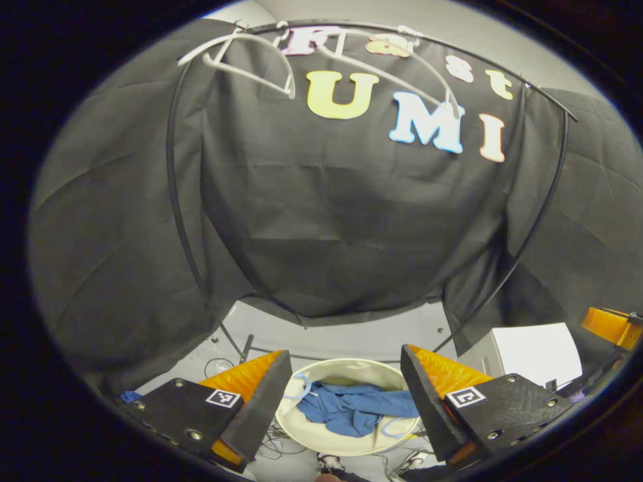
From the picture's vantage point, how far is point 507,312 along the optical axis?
878 mm

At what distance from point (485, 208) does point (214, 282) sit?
175.6cm

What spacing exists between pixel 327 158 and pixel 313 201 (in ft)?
0.82

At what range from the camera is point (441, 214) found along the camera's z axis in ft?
3.30

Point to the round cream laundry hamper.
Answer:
[374, 443]

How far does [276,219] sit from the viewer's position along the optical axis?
108.8cm

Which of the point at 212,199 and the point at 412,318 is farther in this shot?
the point at 412,318

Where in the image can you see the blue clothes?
(353,410)

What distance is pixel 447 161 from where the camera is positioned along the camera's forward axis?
863 mm

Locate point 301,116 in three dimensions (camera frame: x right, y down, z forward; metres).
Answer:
(-0.109, -0.658, 0.842)

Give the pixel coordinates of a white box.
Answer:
[531, 355]

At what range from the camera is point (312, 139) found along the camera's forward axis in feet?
2.92

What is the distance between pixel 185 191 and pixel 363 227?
954mm

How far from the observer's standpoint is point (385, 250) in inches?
44.75

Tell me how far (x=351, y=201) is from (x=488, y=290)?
124.6 centimetres

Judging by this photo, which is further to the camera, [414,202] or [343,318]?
[343,318]

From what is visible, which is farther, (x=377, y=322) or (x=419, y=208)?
(x=377, y=322)

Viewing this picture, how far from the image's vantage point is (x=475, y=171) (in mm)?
856

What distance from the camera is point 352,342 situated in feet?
3.85

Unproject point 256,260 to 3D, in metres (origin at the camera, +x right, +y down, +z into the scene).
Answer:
(-0.389, 0.128, 1.237)
